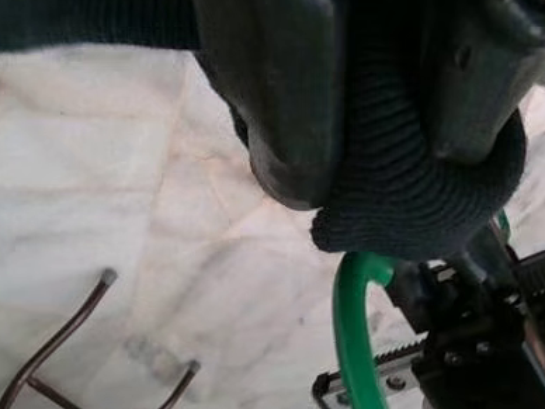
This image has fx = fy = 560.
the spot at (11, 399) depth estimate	96.9 centimetres
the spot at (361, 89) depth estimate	7.0 centimetres
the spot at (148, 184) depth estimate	97.2 centimetres
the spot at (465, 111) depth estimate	6.5 centimetres
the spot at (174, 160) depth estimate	95.6 centimetres
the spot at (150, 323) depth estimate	120.7 centimetres
